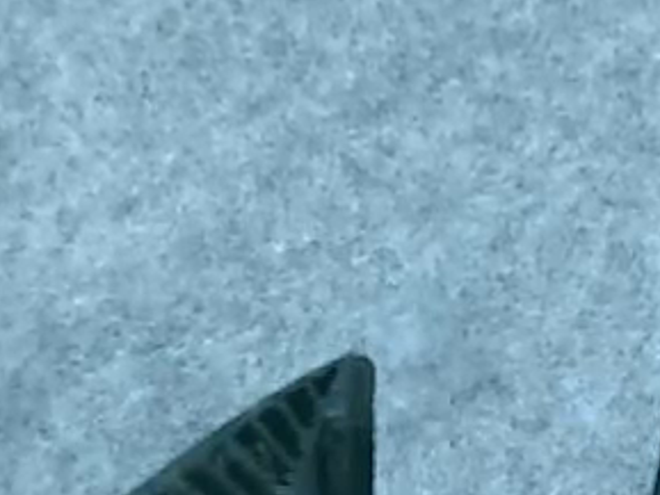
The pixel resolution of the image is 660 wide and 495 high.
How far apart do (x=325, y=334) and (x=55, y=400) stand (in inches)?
1.84

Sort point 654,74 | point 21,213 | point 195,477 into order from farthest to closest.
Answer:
point 21,213
point 654,74
point 195,477

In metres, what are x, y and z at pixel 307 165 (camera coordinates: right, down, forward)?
(-0.004, -0.013, 0.166)

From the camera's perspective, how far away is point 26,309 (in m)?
0.178

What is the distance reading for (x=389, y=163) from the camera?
16.4 cm

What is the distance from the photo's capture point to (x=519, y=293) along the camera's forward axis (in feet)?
0.539

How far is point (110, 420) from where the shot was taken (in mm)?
179

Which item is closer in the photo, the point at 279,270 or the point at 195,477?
the point at 195,477

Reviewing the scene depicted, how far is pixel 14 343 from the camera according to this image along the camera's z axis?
0.179 metres

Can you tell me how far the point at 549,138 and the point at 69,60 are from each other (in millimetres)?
78

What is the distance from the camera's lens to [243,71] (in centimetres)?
16.5

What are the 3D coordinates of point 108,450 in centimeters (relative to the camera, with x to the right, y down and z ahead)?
(-3.7, 3.4, 18.0)

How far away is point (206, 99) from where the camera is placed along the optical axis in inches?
6.58

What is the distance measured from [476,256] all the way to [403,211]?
0.046 feet

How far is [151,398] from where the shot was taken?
6.96 inches

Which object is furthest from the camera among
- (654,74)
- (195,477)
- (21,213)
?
(21,213)

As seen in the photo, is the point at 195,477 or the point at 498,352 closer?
the point at 195,477

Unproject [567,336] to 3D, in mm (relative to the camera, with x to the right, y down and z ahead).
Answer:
(38, 14, 164)

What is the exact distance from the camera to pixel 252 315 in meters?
0.172

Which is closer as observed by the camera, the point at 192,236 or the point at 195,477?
the point at 195,477

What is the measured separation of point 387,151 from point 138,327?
0.166 ft

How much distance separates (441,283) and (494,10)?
44 mm
